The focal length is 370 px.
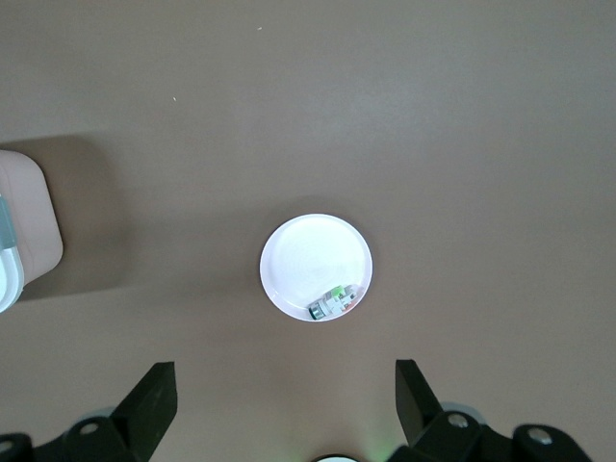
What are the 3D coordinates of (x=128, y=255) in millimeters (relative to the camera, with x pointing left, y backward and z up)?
(305, -623, -39)

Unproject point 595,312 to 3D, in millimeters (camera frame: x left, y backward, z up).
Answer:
(-505, -653, -142)

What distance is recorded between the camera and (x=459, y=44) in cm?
56.2

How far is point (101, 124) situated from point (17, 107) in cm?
12.9

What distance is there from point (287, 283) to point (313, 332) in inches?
4.04

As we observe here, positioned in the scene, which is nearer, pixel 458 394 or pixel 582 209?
pixel 582 209

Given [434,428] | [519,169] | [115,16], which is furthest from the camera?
[519,169]

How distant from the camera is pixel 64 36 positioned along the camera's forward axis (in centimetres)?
55.4

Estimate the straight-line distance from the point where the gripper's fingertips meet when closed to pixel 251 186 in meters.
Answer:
0.47

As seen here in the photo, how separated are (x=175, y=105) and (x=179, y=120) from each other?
0.02m

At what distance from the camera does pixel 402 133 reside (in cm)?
58.8

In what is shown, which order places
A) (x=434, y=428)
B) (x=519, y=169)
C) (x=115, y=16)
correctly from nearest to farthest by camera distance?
(x=434, y=428) < (x=115, y=16) < (x=519, y=169)

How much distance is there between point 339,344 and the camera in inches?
25.96

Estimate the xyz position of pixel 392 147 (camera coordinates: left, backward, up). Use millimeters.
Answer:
(-131, -593, 135)

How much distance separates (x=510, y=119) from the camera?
0.59 m

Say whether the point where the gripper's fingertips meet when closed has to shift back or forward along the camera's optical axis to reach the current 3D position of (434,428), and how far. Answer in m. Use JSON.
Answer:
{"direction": "back", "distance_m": 0.062}

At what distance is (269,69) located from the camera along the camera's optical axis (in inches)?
22.31

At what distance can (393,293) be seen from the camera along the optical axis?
64.2 centimetres

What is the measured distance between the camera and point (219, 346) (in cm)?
65.8

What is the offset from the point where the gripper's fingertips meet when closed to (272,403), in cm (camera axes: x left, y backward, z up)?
(5.8, -51.8, -25.5)

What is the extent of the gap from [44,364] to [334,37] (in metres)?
0.75

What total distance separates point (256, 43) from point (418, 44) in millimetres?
245

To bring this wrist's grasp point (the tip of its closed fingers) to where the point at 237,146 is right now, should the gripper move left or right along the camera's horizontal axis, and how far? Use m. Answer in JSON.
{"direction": "left", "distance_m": 0.104}

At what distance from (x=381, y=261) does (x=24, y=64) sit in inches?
25.03

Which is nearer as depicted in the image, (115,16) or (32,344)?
(115,16)

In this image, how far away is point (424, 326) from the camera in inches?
25.78

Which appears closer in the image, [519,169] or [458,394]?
[519,169]
